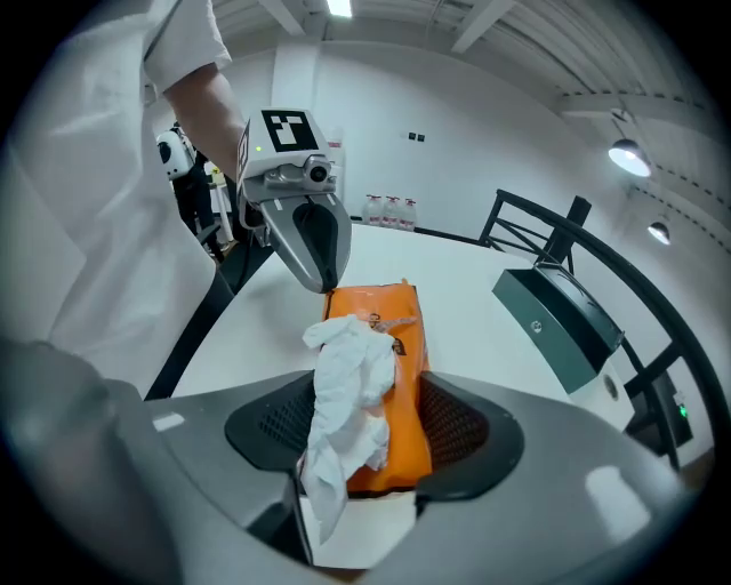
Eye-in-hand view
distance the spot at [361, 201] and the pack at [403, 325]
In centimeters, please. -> It's about 268.1 centimeters.
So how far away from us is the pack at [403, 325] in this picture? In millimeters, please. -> Close to 106 millimeters.
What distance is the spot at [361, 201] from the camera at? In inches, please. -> About 95.4 inches.
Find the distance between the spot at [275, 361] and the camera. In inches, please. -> The depth is 6.5 inches.
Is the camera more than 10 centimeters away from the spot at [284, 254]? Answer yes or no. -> Yes
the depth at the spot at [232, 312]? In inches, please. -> Estimated at 8.1 inches.
